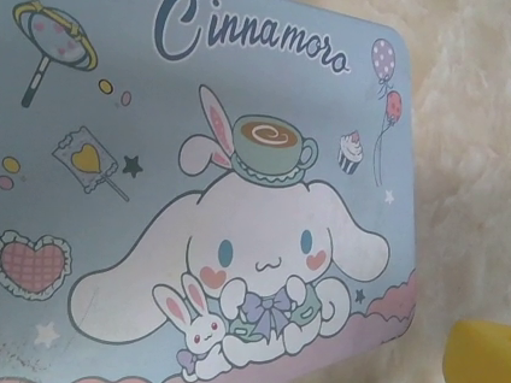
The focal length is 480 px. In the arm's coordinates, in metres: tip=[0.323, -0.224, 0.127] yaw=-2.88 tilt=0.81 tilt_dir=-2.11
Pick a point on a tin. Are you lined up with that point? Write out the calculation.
Tin: at (178, 199)
Where the gripper would land if lowered vertically: (121, 306)
Offset right in the picture ≈ 0.017 m
Offset up in the picture ≈ 0.028 m
Picture right, in the arm's axes = (cos(yaw), sin(yaw)) = (cos(-2.88), sin(-2.88)) = (-0.966, -0.259)
Picture up, in the arm's axes = (-sin(yaw), cos(yaw)) = (0.259, -0.966)
Move = offset right × picture right + offset up × picture up = 0.017 × (-0.966, -0.259) + 0.028 × (0.259, -0.966) = (-0.009, -0.031) m
Target = tip + move = (0.323, -0.224) + (-0.009, -0.031) = (0.314, -0.255) m
Distance to move = √((-0.009)² + (-0.031)²) = 0.032 m
Lined up (within 0.02 m)? 0.032 ≥ 0.02, so no
